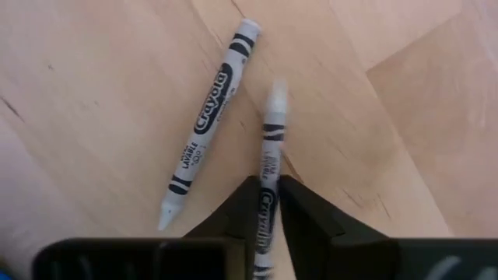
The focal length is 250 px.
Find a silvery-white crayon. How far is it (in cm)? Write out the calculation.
Position in the image: (227, 78)
Endpoints: (161, 230), (253, 21)
Size in pixels = √((253 − 161)² + (230 − 21)²) = 228 px
Physical size ≈ 8.7 cm
Distance from the camera = focal length × physical size ÷ size in pixels = 250 × 8.7 ÷ 228 = 9.5 cm
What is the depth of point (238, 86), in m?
0.097
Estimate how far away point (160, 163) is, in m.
0.100
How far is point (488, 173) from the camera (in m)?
0.105
